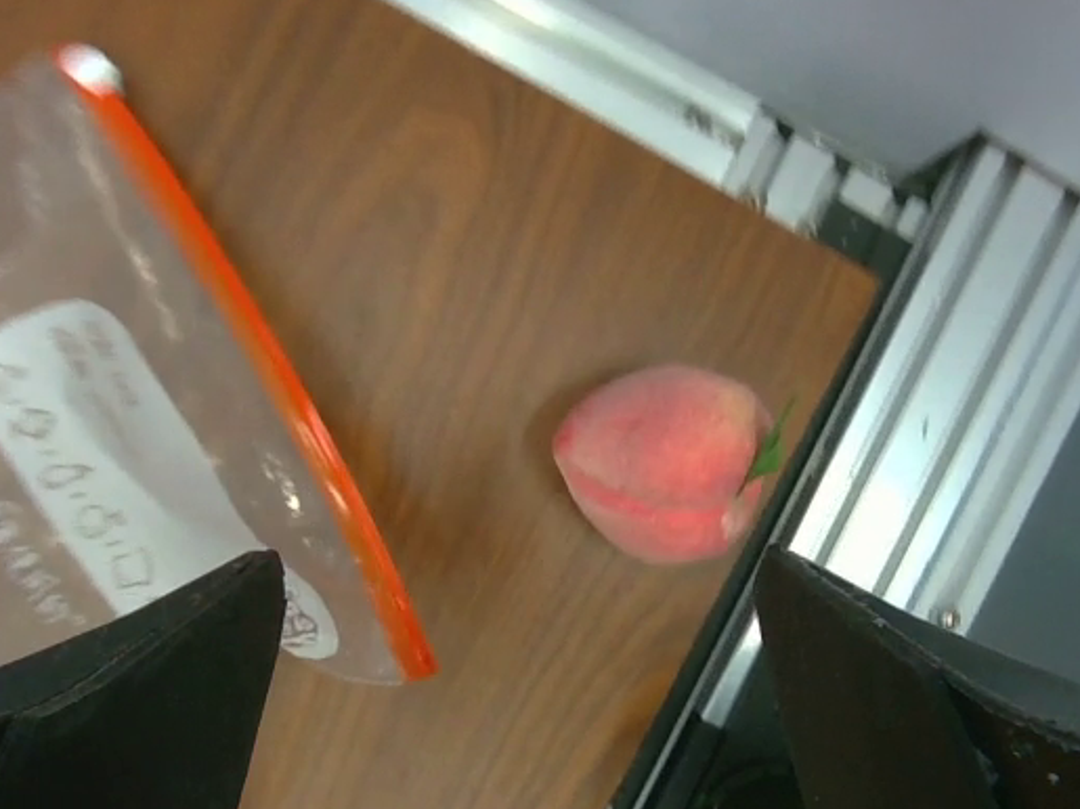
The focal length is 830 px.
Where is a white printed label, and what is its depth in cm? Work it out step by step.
Pixel: (59, 386)
Endpoints: (33, 500), (173, 407)
Size in the image = sqrt((173 - 33)**2 + (500 - 407)**2) = 168 px
Actual size ~ 6.6 cm
Distance = focal length * actual size / size in the image = 830 * 6.6 / 168 = 32.6 cm
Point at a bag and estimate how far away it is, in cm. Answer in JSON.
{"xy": [82, 426], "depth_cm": 32.2}
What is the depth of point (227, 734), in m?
0.12
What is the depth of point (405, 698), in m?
0.34
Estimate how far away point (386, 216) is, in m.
0.33
